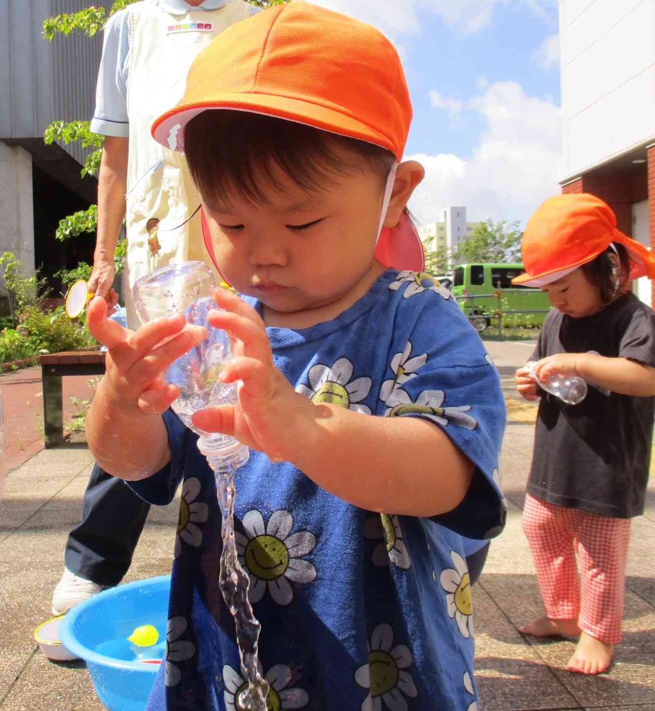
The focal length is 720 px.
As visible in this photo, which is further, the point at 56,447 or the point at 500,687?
the point at 56,447

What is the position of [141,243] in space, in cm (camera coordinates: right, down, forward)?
(-64, -39, 251)

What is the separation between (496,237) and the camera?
43.6m

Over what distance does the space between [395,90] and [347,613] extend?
0.84 metres

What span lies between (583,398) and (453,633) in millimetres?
1729

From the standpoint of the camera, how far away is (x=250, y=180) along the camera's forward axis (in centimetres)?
109

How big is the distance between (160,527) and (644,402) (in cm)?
244

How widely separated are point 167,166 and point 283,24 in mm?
1369

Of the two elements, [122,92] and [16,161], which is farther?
[16,161]

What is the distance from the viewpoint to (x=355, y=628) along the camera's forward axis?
1.15 metres

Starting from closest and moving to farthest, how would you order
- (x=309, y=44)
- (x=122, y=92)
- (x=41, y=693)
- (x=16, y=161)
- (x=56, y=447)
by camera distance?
(x=309, y=44) → (x=41, y=693) → (x=122, y=92) → (x=56, y=447) → (x=16, y=161)

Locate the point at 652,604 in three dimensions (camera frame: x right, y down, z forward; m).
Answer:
(1.32, 1.01, 2.95)

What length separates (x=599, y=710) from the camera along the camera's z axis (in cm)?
222

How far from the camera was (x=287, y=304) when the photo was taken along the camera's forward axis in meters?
1.27

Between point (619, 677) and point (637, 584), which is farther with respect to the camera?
point (637, 584)

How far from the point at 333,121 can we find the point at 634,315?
2.00m

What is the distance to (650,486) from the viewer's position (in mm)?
4543

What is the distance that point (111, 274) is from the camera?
8.67ft

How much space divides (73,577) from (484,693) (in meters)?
1.47

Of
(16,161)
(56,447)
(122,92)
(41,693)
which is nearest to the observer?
(41,693)

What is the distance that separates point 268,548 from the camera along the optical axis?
1228 millimetres

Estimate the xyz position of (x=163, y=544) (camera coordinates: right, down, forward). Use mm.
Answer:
(-799, 922, 3531)

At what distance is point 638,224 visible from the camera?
15.7 meters
